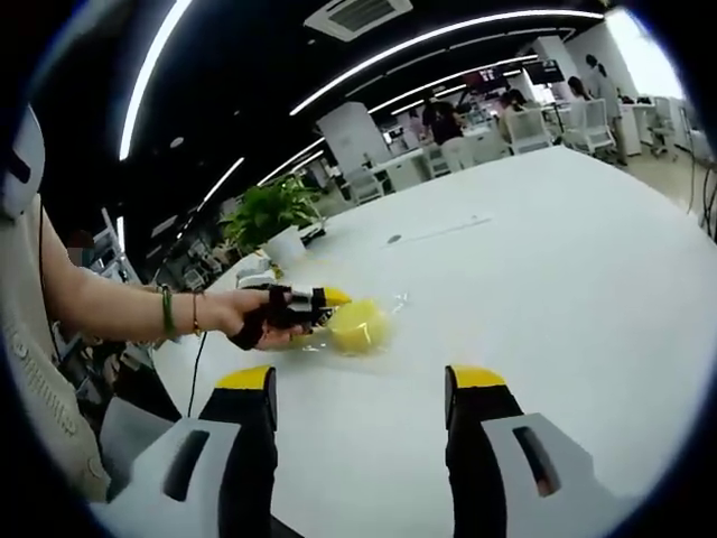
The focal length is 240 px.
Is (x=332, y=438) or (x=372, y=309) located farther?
(x=372, y=309)

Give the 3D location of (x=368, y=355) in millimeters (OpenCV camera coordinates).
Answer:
(10, 120, 298)

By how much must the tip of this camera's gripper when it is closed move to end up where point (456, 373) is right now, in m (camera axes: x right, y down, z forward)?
(0.032, -0.006, -0.035)

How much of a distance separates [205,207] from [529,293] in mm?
6562

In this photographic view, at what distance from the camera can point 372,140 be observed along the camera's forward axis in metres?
5.24

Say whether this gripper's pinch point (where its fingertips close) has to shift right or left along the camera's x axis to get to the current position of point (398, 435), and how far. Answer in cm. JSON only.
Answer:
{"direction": "right", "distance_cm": 2.4}

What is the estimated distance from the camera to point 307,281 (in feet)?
2.11

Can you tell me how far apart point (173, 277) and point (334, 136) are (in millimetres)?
5363

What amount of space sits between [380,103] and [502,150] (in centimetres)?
391.2

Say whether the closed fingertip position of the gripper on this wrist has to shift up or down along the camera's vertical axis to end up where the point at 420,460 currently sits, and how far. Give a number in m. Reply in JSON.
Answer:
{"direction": "down", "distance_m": 0.112}

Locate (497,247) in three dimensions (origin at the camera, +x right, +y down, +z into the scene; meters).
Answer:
(0.235, -0.031, 0.356)

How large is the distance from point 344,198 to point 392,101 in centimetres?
297.8

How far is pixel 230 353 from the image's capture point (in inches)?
19.03

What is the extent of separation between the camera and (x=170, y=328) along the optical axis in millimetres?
234

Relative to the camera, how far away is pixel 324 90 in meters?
3.44

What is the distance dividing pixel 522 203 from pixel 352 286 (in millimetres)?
431

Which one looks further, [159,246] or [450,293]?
[159,246]

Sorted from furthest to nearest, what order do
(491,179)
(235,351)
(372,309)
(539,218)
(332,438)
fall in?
(491,179) → (235,351) → (539,218) → (372,309) → (332,438)

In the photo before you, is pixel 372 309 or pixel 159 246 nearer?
pixel 372 309

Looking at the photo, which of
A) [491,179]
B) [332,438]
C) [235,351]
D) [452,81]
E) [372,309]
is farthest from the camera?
[452,81]

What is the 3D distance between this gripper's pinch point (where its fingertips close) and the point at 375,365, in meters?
0.16

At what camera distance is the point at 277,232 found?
812 millimetres

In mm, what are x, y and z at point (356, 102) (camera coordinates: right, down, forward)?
(-92, -4114, 4976)

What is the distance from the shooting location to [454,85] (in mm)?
4358

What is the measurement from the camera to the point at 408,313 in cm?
33.5

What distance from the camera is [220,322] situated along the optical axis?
27.0 centimetres

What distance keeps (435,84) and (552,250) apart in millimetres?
6373
